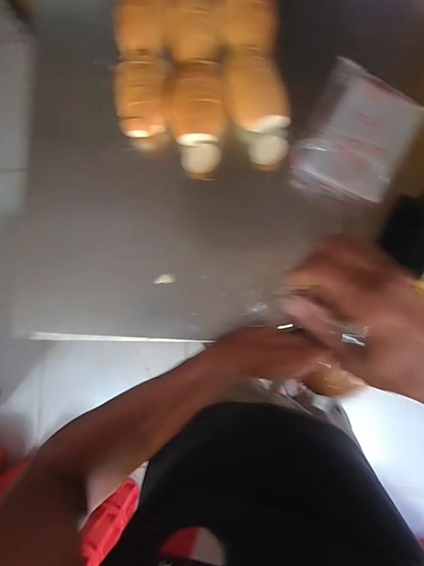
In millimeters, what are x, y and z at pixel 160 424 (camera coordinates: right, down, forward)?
(-47, 129, 302)

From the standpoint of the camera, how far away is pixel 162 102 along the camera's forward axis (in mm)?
589

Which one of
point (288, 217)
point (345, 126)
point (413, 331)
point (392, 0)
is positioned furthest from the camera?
point (392, 0)

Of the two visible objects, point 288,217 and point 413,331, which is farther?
point 288,217

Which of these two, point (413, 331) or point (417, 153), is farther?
point (417, 153)

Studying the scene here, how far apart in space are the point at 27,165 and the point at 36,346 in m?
0.974

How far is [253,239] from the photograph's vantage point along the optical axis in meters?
0.652

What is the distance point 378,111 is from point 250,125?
0.208 m

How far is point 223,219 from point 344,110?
279 millimetres

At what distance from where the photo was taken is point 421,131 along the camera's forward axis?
0.546 metres

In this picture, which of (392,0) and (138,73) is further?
(392,0)

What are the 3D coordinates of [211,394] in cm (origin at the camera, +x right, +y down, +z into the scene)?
(-0.1, 9.9, 29.7)

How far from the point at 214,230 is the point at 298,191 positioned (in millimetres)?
175

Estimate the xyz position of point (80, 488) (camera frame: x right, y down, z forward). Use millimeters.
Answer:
(-115, 180, 290)

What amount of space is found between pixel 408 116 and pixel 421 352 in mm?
484

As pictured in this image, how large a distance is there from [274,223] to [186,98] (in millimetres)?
277

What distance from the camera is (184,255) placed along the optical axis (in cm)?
66.5

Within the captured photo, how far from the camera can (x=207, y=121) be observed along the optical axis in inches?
24.00

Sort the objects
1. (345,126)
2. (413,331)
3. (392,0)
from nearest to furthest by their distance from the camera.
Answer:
(413,331) → (345,126) → (392,0)

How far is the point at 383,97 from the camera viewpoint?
0.542 meters

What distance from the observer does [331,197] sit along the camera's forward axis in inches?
22.89

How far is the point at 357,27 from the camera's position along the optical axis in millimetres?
1445

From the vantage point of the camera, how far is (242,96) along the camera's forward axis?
0.573 m
